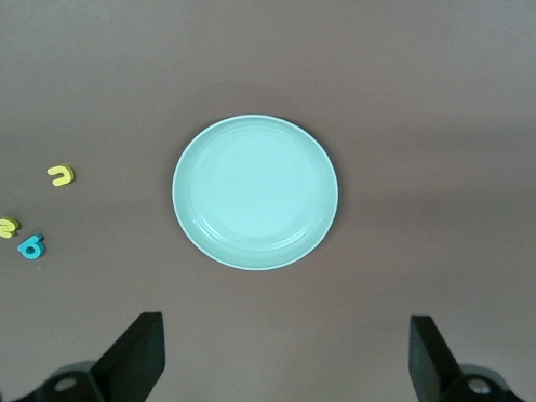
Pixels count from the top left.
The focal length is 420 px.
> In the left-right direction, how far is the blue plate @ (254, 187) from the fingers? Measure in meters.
Left 0.065 metres
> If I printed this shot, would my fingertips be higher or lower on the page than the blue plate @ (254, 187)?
Lower
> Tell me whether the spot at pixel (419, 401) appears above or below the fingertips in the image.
Below
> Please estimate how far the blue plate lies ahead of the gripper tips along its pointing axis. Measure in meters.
0.360 metres
